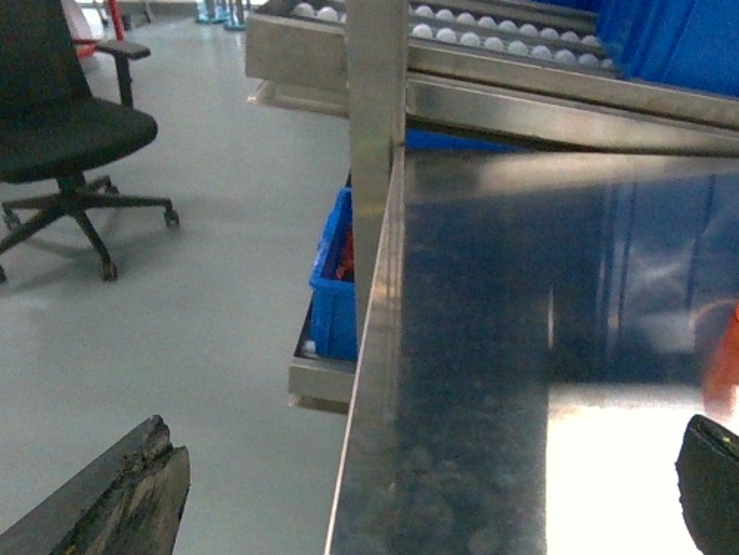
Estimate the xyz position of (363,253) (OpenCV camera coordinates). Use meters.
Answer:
(-0.009, -0.033, 0.814)

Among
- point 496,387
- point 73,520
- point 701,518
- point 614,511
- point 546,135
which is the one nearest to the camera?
point 73,520

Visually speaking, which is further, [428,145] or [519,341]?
[428,145]

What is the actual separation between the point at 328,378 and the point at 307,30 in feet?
1.874

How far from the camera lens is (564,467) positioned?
0.321m

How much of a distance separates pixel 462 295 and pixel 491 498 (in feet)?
0.607

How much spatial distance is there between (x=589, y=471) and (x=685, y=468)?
0.242m

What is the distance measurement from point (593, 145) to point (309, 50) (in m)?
0.354

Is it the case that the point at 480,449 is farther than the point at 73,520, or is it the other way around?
the point at 480,449

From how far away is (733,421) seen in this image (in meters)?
0.347

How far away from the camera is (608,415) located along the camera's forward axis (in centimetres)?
35.2

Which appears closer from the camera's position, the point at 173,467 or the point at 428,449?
the point at 173,467

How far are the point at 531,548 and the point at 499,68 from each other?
0.580 metres

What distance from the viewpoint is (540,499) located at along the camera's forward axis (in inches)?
11.95

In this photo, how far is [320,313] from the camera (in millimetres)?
1025

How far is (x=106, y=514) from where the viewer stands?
75 mm

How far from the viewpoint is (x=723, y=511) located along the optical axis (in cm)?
8.6

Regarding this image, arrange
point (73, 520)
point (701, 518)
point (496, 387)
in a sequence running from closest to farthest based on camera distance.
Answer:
point (73, 520)
point (701, 518)
point (496, 387)

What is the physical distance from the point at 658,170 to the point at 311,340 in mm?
677

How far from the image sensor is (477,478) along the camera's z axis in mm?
315

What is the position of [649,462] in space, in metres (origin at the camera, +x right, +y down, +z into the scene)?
(0.156, 0.103, 0.323)

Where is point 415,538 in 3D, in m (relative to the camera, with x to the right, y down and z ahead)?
(0.022, 0.129, 0.286)

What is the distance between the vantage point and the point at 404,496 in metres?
0.306
